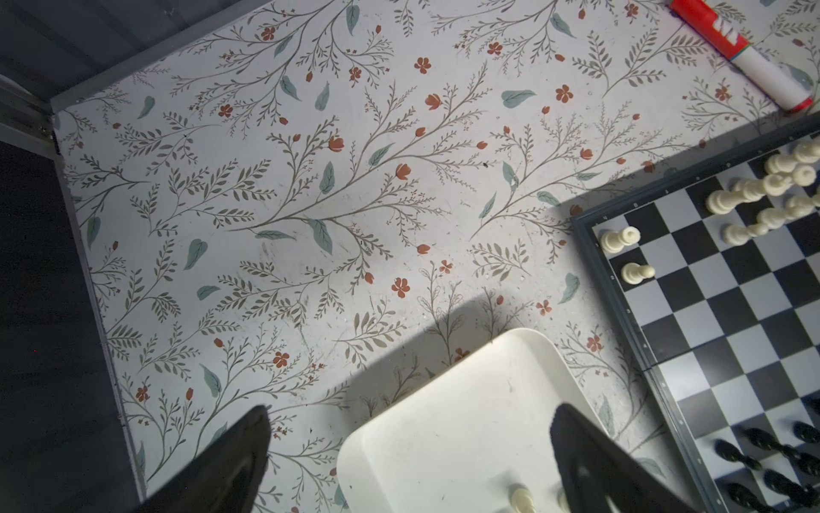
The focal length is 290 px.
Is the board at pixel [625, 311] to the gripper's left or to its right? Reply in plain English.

To grasp the board at pixel [625, 311], the jaws have to slide right.

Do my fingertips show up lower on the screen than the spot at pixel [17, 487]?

No.

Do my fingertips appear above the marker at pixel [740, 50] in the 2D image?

No.

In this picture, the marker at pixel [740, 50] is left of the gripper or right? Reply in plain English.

To reach the marker at pixel [740, 50], the hand has to go right.

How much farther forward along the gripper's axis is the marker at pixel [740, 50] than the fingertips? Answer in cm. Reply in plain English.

The remaining forward travel before the fingers are even with the marker at pixel [740, 50] is 24.5 centimeters.

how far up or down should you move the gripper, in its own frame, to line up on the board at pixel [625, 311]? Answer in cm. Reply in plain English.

The TCP, moving up or down in the gripper frame to center on the board at pixel [625, 311], needs to go 5.3 centimeters down.

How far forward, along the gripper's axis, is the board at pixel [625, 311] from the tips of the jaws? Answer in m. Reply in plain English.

The axial distance from the jaws to the board at pixel [625, 311] is 0.125 meters.

